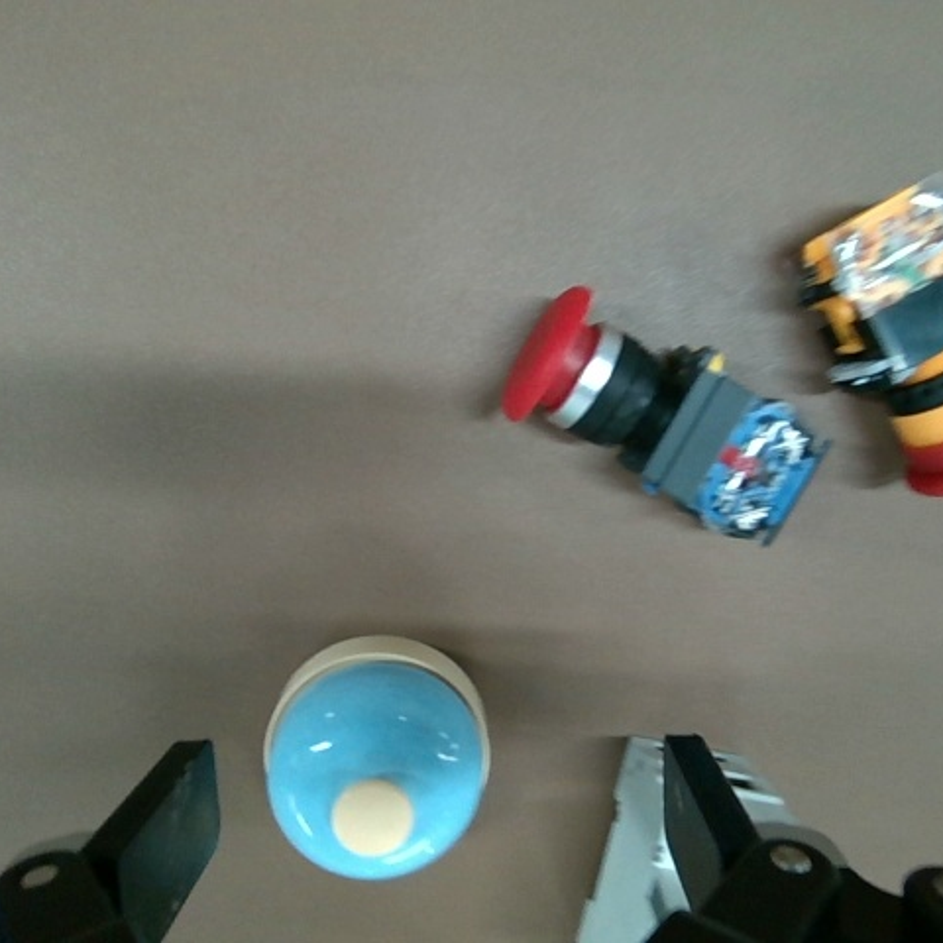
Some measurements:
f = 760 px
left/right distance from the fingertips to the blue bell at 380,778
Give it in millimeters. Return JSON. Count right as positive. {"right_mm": -16}
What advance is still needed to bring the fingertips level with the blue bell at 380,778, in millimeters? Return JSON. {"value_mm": 23}
